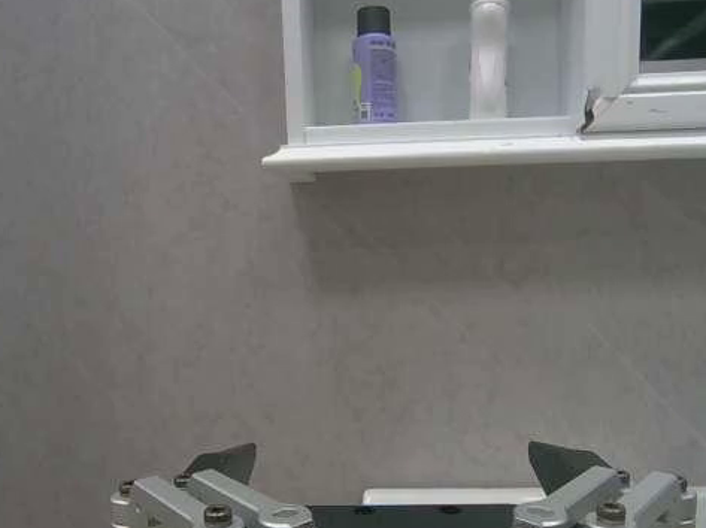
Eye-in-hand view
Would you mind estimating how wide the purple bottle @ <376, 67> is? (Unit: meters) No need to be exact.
0.04 m

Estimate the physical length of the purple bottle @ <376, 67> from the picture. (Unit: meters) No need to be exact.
0.11 m

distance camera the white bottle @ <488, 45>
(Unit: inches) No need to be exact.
22 in

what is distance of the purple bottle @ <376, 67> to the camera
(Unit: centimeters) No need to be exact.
56 cm

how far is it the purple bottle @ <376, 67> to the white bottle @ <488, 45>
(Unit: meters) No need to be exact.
0.11 m

